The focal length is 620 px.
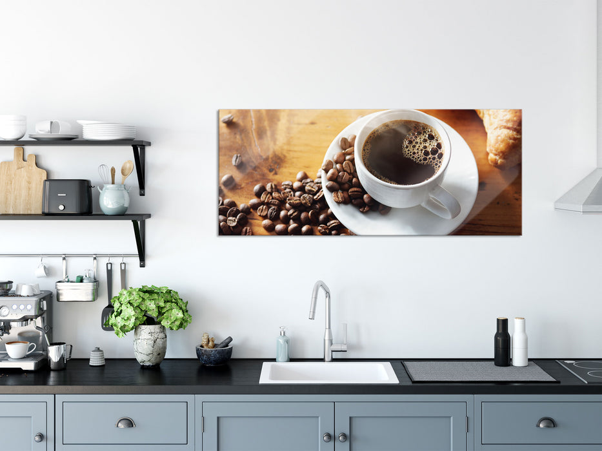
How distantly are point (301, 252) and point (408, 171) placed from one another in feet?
2.03

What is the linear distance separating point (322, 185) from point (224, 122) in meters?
0.54

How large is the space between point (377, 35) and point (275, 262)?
45.0 inches

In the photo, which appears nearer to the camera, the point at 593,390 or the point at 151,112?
the point at 593,390

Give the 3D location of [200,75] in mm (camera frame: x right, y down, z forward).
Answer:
(-463, -693, 2828)

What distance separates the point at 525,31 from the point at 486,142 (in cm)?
53

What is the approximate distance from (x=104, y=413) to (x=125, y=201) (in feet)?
2.95

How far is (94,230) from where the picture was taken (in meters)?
2.87

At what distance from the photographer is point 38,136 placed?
2.66 meters

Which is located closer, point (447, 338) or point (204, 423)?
point (204, 423)

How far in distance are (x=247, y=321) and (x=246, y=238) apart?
39cm

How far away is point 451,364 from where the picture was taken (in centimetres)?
275

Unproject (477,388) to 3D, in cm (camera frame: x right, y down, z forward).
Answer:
(69, 64, 239)

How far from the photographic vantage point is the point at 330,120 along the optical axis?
9.26 ft

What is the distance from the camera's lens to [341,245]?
9.37ft

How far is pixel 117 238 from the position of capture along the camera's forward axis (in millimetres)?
2871

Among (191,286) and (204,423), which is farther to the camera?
(191,286)

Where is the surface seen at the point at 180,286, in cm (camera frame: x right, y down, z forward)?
(-56, 29, 288)

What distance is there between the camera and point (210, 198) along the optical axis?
9.36ft

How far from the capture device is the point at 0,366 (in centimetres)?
262

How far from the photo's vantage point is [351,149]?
2826 millimetres
